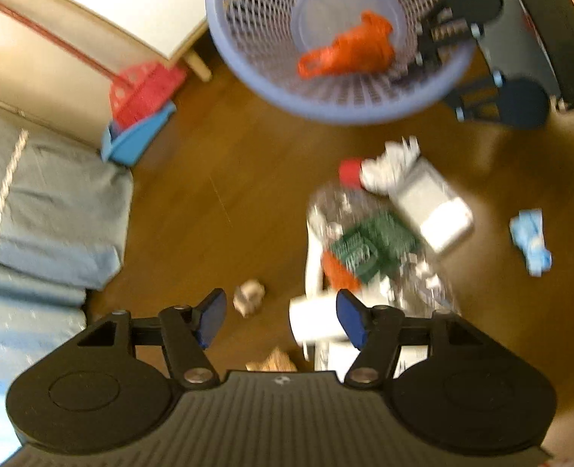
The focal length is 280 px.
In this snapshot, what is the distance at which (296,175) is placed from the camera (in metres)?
0.389

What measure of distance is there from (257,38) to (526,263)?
361mm

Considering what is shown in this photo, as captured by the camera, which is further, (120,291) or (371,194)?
(120,291)

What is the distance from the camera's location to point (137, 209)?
0.663 meters

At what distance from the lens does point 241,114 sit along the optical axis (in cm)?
50.0

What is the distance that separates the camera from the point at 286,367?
1.023 feet

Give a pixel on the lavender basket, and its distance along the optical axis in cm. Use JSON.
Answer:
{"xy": [327, 106], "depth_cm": 22.1}

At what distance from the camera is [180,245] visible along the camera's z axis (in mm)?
507

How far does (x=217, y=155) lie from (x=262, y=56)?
27.8cm

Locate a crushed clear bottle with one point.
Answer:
[369, 242]

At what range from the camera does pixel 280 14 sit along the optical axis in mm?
283

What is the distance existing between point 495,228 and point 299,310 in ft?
0.753

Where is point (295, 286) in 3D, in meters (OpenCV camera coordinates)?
(0.010, 0.065, 0.350)

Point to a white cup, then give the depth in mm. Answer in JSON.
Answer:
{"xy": [312, 320], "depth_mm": 298}

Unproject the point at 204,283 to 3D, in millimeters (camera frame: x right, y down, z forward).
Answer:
(-133, 80, 446)

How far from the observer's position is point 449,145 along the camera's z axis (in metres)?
0.274

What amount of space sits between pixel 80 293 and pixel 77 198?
295mm

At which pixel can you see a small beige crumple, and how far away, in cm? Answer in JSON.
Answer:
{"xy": [249, 298], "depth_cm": 36.3}

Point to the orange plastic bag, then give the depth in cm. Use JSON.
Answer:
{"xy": [350, 49], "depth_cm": 25.7}

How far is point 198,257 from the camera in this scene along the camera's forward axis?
46.9 centimetres

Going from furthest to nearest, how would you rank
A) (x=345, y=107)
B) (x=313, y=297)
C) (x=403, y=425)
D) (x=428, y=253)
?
(x=313, y=297) > (x=428, y=253) > (x=345, y=107) > (x=403, y=425)

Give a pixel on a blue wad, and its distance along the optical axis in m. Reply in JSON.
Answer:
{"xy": [532, 239], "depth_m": 0.194}
